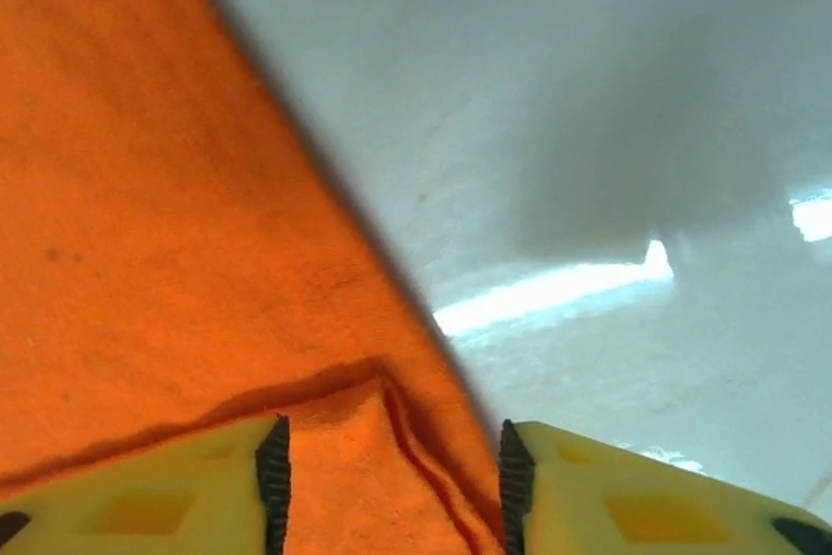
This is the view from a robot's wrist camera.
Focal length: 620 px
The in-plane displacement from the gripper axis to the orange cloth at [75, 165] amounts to 62 mm left and 30 mm up.
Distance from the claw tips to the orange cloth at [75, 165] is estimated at 81 mm.
